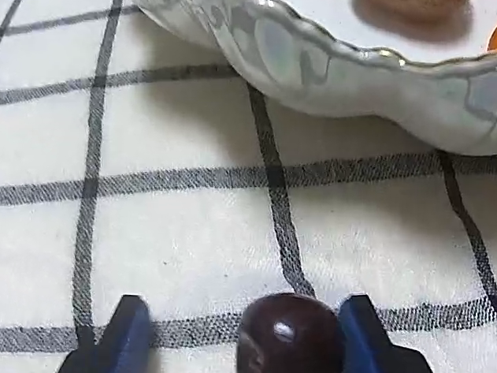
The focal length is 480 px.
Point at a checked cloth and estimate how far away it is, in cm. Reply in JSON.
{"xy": [13, 200], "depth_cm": 15.5}
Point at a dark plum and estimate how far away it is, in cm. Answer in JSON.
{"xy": [289, 350], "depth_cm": 10.0}
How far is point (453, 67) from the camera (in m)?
0.092
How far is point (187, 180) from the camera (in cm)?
15.7
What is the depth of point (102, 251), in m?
0.142
